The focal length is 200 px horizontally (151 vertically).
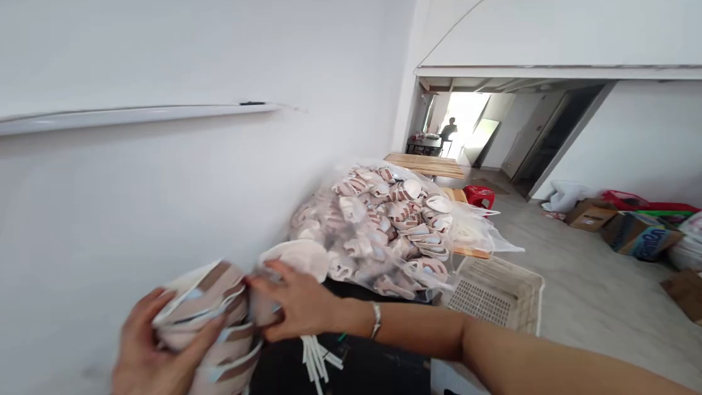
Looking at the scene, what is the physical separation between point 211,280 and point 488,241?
92.6cm

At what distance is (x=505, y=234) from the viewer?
2.497 metres

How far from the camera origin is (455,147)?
715.1cm

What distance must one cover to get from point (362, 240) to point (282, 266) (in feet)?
1.050

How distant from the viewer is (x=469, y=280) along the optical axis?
4.868 feet

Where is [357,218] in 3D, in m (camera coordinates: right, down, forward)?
(0.023, 0.091, 0.669)

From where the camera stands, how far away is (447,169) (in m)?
1.856

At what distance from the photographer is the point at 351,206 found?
26.36 inches

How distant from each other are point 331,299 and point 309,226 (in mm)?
412

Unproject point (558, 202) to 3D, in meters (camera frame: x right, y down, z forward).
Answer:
(2.966, 0.089, 2.620)

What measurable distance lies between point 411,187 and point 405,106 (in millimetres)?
1768

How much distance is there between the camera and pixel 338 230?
2.277ft

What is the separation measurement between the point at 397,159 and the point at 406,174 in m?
1.304

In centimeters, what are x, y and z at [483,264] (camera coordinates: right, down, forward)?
(99.8, 66.5, 146.6)

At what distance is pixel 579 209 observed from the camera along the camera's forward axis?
2.385 metres

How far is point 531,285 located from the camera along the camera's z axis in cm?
130.4

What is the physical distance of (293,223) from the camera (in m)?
0.806
